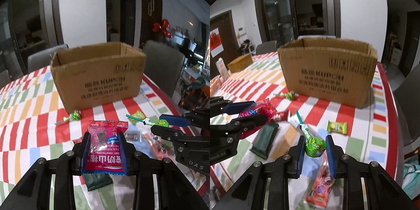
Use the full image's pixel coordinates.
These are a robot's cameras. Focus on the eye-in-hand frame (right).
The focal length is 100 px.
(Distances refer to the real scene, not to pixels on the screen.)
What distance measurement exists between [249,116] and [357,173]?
127 millimetres

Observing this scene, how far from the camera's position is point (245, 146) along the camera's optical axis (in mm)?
192

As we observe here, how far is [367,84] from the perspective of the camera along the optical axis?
185mm

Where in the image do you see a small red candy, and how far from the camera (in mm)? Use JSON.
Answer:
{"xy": [280, 115], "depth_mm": 232}

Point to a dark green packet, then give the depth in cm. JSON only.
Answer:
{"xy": [265, 140], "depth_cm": 19.4}

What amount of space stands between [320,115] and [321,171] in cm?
13.5

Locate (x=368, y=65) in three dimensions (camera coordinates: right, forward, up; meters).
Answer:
(0.097, 0.155, 0.075)

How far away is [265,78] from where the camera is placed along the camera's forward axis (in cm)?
41.6

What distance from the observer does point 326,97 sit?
26.6 cm

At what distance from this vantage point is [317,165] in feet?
0.540

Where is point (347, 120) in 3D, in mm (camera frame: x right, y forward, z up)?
(79, 228, -36)

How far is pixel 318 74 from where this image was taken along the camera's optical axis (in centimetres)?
22.0

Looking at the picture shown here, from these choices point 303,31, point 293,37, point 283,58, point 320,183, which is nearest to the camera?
point 320,183

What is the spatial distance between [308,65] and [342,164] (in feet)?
0.661

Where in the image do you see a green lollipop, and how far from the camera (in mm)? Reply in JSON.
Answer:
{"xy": [315, 147], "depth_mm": 99}

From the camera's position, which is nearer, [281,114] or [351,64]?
[351,64]

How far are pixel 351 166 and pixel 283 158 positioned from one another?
0.055 meters

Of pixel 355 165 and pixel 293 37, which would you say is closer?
pixel 355 165

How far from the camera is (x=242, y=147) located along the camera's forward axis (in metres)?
0.190

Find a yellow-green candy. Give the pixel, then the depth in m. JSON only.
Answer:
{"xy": [336, 127], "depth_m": 0.204}

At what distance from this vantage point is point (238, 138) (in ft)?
0.245

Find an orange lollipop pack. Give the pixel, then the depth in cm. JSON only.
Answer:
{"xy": [322, 185], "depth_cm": 12.7}
